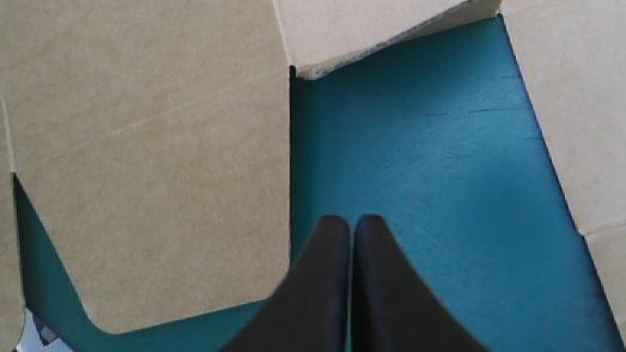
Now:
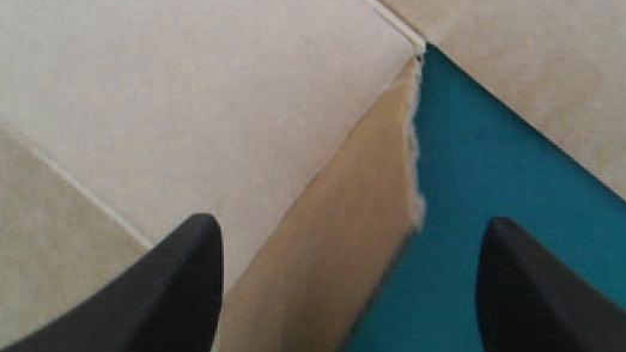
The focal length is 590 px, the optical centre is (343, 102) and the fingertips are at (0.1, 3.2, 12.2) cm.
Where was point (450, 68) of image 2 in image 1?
[501, 32]
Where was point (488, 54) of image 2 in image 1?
[527, 36]
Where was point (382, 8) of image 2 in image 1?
out of view
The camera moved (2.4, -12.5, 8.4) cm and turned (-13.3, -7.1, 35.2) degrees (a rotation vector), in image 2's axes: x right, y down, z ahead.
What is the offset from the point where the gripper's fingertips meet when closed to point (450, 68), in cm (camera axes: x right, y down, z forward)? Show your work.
Same point in image 1: (501, 32)
Lens distortion: small
With the camera's turn undone = (501, 32) rotated by (13.3, 7.1, -35.2) degrees = (471, -224)
Shift in y = -224 - 68 = -292 px
Pixels from centre = -224 - 102 = -326 px
Depth = (focal length · move down - pixels from centre · move ahead) / shift = (590 · (-12.5) - (-326) · 8.4) / (-292) = (-7375 - (-2738.4)) / (-292) = -4636.6 / (-292) = 15.9 cm
Right of the camera = (x - centre x) · depth / focal length = (450 - 343) · 15.9 / 590 = 2.9 cm
Down from the camera = (y - centre y) · depth / focal length = (68 - 102) · 15.9 / 590 = -0.9 cm
Offset = (right, down, depth) - fingertips = (2.9, -0.9, 15.9) - (0.1, 3.2, 12.2) = (2.8, -4.1, 3.7) cm
Between the fingers? no
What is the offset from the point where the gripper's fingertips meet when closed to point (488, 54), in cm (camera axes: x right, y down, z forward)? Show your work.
Same point in image 1: (527, 36)
Lens distortion: small
With the camera's turn undone = (527, 36) rotated by (13.3, 7.1, -35.2) degrees = (498, -239)
Shift in y = -239 - 54 = -293 px
Pixels from centre = -239 - 102 = -341 px
Depth = (focal length · move down - pixels from centre · move ahead) / shift = (590 · (-12.5) - (-341) · 8.4) / (-293) = (-7375 - (-2864.4)) / (-293) = -4510.6 / (-293) = 15.4 cm
Right of the camera = (x - centre x) · depth / focal length = (488 - 343) · 15.4 / 590 = 3.8 cm
Down from the camera = (y - centre y) · depth / focal length = (54 - 102) · 15.4 / 590 = -1.3 cm
Offset = (right, down, depth) - fingertips = (3.8, -1.3, 15.4) - (0.1, 3.2, 12.2) = (3.7, -4.5, 3.2) cm
Between the fingers? no
